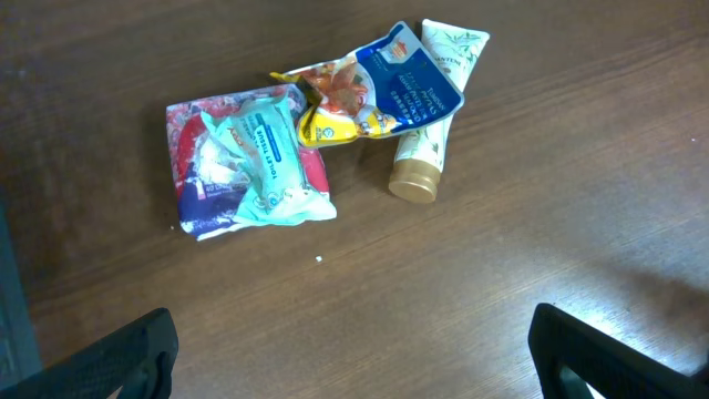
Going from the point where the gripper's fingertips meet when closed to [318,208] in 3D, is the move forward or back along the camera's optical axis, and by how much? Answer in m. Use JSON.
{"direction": "forward", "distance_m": 0.200}

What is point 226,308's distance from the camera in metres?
0.348

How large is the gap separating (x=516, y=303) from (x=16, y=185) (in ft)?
1.710

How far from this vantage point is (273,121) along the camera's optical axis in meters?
0.291

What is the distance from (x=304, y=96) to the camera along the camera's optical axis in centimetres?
35.1

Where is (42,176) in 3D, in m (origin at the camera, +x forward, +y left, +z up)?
(0.363, 0.319, 0.024)

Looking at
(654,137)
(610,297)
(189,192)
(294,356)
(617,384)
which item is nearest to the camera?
(617,384)

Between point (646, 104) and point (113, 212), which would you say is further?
point (646, 104)

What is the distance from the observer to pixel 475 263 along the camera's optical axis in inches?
14.63

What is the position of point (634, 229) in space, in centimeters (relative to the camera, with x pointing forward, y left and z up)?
(38.9, -30.5, -3.2)

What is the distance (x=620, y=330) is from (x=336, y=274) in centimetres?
29.9

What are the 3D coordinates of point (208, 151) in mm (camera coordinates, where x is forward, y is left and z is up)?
(314, 128, 43)

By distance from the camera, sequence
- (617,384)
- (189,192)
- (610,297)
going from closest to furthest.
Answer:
(617,384)
(189,192)
(610,297)

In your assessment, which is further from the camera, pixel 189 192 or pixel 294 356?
pixel 294 356

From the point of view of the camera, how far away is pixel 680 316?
373mm

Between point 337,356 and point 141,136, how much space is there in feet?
0.995

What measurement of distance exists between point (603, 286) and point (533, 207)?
10.8 centimetres

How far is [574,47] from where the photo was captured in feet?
1.416

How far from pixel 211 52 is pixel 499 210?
14.27 inches

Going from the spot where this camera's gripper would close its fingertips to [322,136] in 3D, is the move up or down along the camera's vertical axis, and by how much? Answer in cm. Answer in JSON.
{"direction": "up", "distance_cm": 9.3}

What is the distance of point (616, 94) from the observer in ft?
1.384

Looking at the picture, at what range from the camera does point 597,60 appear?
43.0cm

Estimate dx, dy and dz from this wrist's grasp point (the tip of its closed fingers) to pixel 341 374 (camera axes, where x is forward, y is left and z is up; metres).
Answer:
(0.247, 0.012, -0.132)

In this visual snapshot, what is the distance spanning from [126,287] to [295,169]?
0.215m

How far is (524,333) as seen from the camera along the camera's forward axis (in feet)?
1.182

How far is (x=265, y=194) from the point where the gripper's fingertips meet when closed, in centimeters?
20.6

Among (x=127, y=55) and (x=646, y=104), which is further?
(x=646, y=104)
